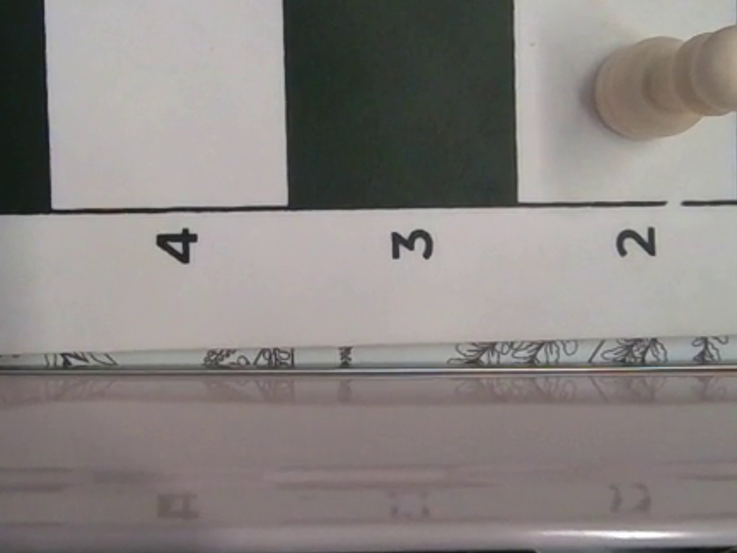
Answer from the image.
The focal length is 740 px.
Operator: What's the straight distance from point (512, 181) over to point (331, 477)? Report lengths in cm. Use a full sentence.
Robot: Point (512, 181) and point (331, 477) sit about 6.3 cm from each other.
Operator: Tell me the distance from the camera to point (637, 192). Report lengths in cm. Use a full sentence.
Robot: From where the picture was taken, point (637, 192) is about 12.6 cm away.
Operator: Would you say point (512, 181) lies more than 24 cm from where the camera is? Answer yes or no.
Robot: no
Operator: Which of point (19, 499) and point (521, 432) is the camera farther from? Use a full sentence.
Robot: For point (19, 499) versus point (521, 432), the deeper object is point (521, 432).
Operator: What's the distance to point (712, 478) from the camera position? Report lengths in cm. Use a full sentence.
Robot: The scene depth at point (712, 478) is 8.2 cm.
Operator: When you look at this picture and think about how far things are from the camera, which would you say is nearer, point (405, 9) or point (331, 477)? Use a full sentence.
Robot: In this photo, of point (405, 9) and point (331, 477), the one closer to the camera is point (331, 477).
